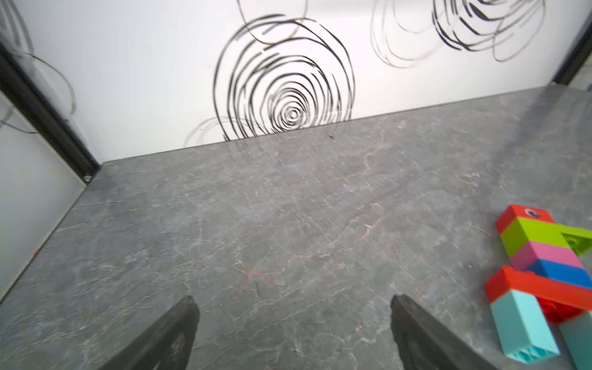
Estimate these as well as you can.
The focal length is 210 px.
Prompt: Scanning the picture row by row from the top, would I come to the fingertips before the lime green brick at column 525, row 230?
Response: No.

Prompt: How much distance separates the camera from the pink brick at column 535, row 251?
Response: The distance between the lens and the pink brick at column 535, row 251 is 0.198 m.

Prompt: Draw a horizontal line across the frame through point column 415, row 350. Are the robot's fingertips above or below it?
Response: In the frame, the robot's fingertips are above point column 415, row 350.

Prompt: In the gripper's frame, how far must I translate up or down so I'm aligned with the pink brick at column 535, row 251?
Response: The gripper's vertical error to the pink brick at column 535, row 251, expressed in its own frame, is 0.053 m down.

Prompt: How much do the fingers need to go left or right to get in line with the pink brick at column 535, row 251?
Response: To be in line with the pink brick at column 535, row 251, the fingertips should slide 0.231 m to the right.

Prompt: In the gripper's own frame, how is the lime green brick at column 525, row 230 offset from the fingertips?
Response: The TCP reaches the lime green brick at column 525, row 230 after a tool-frame translation of 0.238 m to the right, 0.046 m down and 0.108 m forward.

